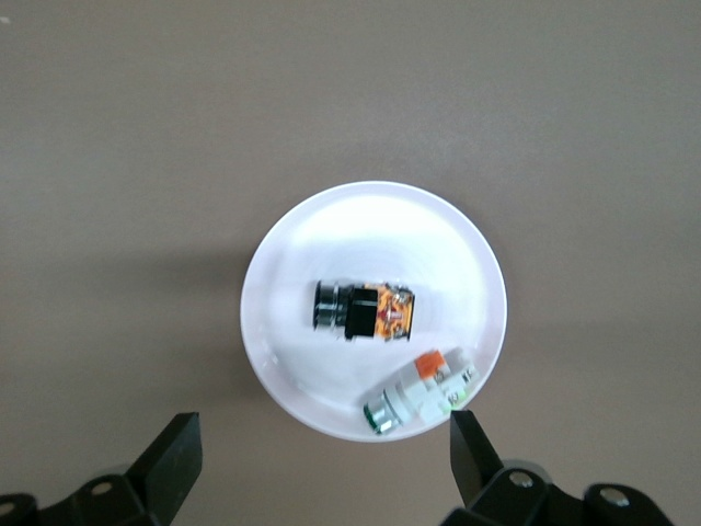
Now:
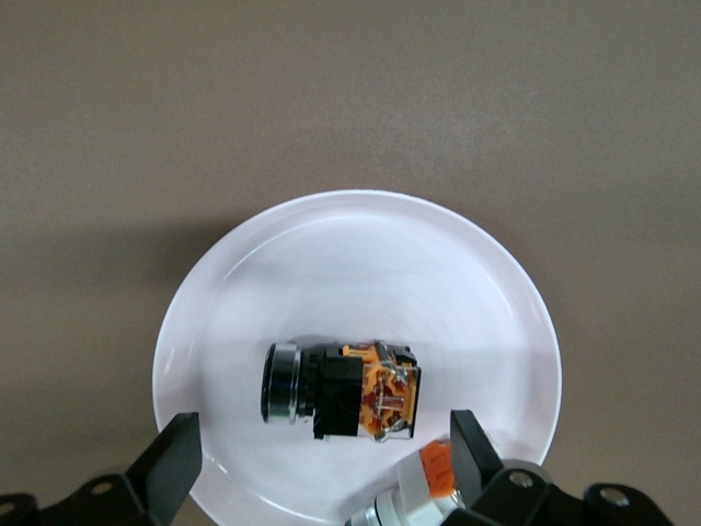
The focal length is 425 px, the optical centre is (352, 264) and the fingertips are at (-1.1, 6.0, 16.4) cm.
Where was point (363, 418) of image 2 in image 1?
[377, 326]
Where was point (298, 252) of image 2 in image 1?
[332, 224]
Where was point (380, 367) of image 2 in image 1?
[389, 293]
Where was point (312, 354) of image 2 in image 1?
[345, 288]
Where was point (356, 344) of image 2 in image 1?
[373, 283]
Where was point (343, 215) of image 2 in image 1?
[364, 198]
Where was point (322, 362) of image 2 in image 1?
[351, 292]
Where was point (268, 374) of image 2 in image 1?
[318, 299]
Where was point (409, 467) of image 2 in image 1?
[407, 369]
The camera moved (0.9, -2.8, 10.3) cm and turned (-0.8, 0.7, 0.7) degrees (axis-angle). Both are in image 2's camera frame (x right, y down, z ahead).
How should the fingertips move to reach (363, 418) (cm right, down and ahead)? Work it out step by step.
In image 1: (377, 326)
Lens distortion: small
With the camera's turn undone = (377, 326) rotated by (0.8, -0.7, -0.7) degrees = (372, 320)
Disparity in y = 320 - 418 = -98 px
Pixels from centre = 320 - 264 = 56 px
Depth = (focal length * move down - pixels from centre * move ahead) / disparity = (425 * (-2.8) - 56 * 10.3) / (-98) = (-1190 - 576.8) / (-98) = -1766.8 / (-98) = 18.0 cm
Right of the camera = (x - centre x) * depth / focal length = (363 - 352) * 18.0 / 425 = 0.5 cm
Down from the camera = (y - centre y) * depth / focal length = (418 - 264) * 18.0 / 425 = 6.5 cm
From the fingertips = (right, down, depth) - fingertips = (0.5, 6.5, 18.0) - (-1.1, 6.0, 16.4) = (1.6, 0.5, 1.6) cm
Between the fingers? no
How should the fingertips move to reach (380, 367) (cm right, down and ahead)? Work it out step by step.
In image 1: (389, 293)
Lens distortion: small
With the camera's turn undone = (389, 293) rotated by (0.8, -0.7, -0.7) degrees = (384, 287)
Disparity in y = 287 - 367 = -80 px
Pixels from centre = 287 - 264 = 23 px
Depth = (focal length * move down - pixels from centre * move ahead) / disparity = (425 * (-2.8) - 23 * 10.3) / (-80) = (-1190 - 236.9) / (-80) = -1426.9 / (-80) = 17.8 cm
Right of the camera = (x - centre x) * depth / focal length = (380 - 352) * 17.8 / 425 = 1.2 cm
Down from the camera = (y - centre y) * depth / focal length = (367 - 264) * 17.8 / 425 = 4.3 cm
From the fingertips = (right, down, depth) - fingertips = (1.2, 4.3, 17.8) - (-1.1, 6.0, 16.4) = (2.3, -1.7, 1.4) cm
Between the fingers? no
